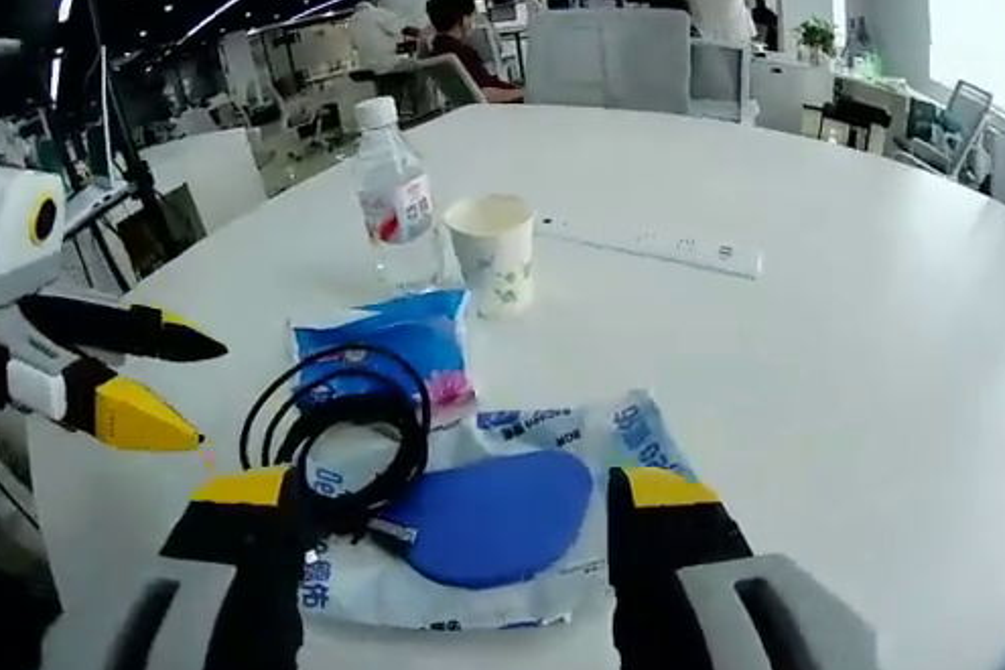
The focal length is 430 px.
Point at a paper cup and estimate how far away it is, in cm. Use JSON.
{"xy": [498, 271], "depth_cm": 33.1}
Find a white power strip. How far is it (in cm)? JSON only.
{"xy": [719, 256], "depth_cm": 37.9}
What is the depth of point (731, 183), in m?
0.514
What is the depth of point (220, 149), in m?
1.916
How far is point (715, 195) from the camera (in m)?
0.488
